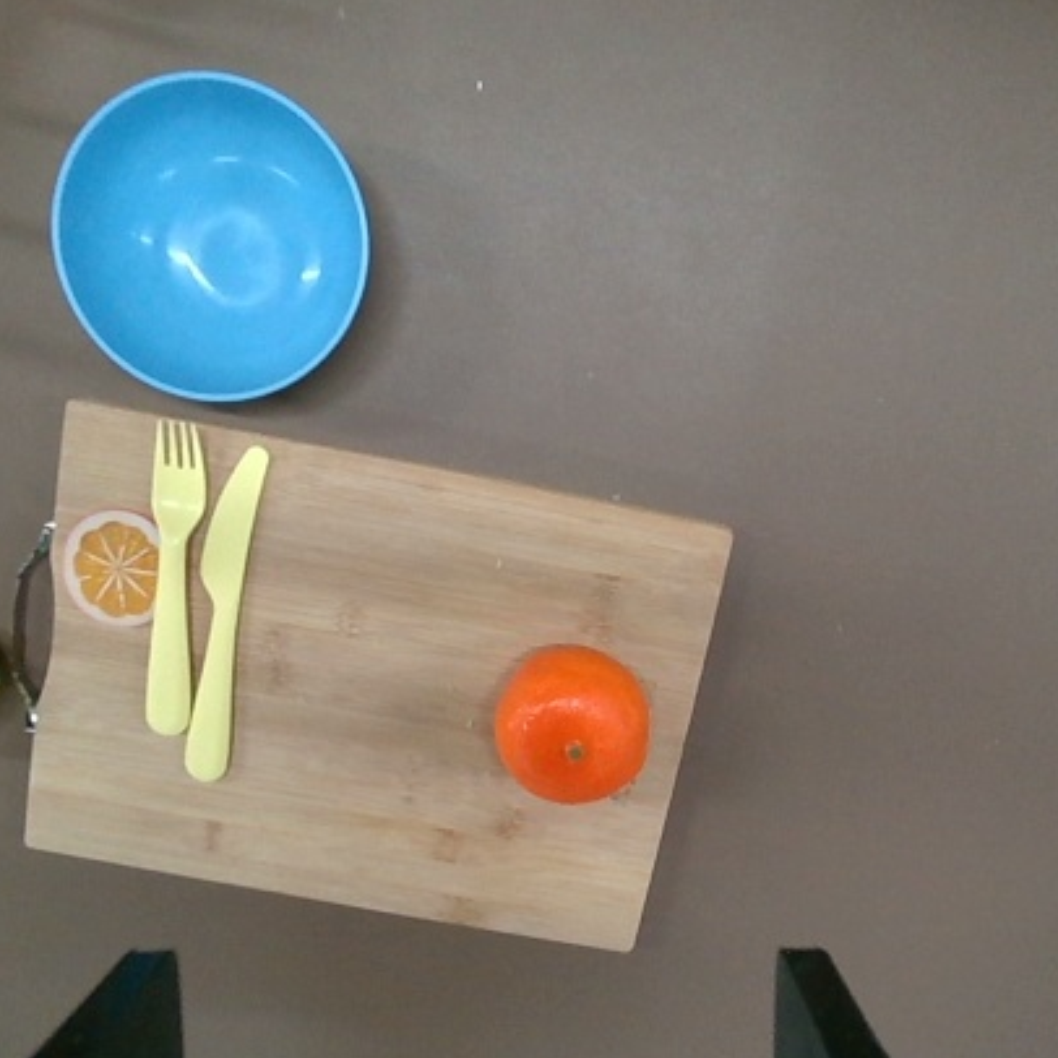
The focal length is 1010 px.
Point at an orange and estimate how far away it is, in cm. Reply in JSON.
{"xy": [574, 715], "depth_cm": 46.2}
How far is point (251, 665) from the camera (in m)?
0.51
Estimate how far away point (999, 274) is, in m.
0.49
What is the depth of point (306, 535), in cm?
49.8
